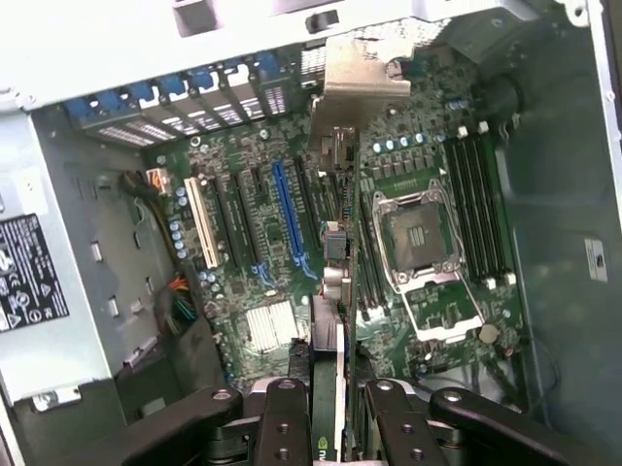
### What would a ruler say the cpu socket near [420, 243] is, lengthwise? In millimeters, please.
I'd guess 138 millimeters.

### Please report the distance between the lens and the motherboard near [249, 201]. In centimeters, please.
I'd say 36.7 centimeters.

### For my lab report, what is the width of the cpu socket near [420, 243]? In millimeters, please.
Maybe 80 millimeters.

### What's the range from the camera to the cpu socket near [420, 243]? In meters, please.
It's 0.374 meters away.

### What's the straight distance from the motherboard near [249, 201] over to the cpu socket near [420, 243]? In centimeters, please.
About 17.1 centimeters, straight-line.

